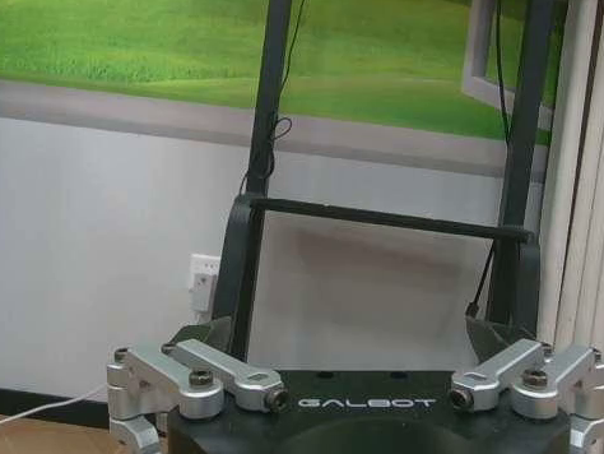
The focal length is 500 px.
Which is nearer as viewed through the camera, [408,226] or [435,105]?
[408,226]

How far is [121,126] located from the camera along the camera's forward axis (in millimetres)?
1149

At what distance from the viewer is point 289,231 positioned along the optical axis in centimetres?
114.1

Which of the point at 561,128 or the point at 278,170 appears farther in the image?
the point at 278,170

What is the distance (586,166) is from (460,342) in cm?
46.9

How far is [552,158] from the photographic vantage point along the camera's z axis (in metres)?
1.00

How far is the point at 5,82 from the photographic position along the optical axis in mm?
1158

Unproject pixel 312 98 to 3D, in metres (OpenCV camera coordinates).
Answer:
(0.025, -0.290, 1.118)

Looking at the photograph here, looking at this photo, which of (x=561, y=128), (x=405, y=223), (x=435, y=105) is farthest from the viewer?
(x=435, y=105)

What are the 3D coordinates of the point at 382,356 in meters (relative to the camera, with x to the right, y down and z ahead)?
(0.187, 0.298, 1.148)

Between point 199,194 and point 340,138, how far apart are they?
1.137 feet

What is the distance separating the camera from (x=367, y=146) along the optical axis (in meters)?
1.12

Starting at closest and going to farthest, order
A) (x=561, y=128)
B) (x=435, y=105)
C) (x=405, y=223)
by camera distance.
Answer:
(x=405, y=223) < (x=561, y=128) < (x=435, y=105)

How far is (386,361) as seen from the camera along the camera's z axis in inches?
45.07

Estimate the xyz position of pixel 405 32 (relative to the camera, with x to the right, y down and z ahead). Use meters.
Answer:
(0.233, -0.437, 1.095)

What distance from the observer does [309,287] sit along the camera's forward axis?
1.15m

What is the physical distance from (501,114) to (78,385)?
116.0cm

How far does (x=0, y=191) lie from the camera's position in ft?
3.86

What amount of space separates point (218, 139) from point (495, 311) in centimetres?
70.0

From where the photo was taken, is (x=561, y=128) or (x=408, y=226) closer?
(x=408, y=226)

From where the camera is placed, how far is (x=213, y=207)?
1.15 metres

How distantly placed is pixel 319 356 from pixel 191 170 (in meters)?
0.52

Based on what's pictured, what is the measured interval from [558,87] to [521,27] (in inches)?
7.20
